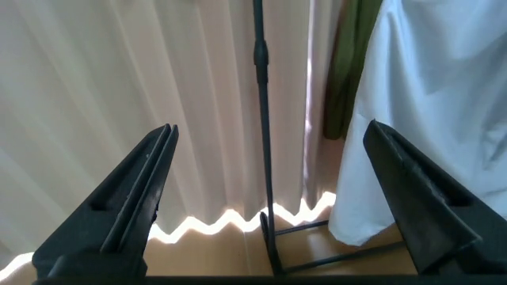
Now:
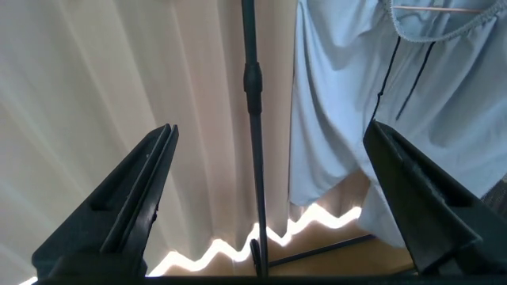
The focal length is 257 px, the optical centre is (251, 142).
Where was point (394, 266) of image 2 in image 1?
[391, 239]
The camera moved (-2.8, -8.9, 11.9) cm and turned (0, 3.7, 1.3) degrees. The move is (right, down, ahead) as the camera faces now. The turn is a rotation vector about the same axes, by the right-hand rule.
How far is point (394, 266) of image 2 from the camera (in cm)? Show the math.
Match in image 1: (391, 239)
Lens distortion: small
With the camera's turn undone = (391, 239) rotated by (0, -3.7, -1.3) degrees = (372, 233)
Shift in y = 233 - 266 = -33 px
Pixels from centre = 233 - 142 = 91 px
Depth = (focal length × move down - pixels from centre × move ahead) / shift = (257 × (-8.9) - 91 × 11.9) / (-33) = (-2287.3 - 1082.9) / (-33) = -3370.2 / (-33) = 102.1 cm
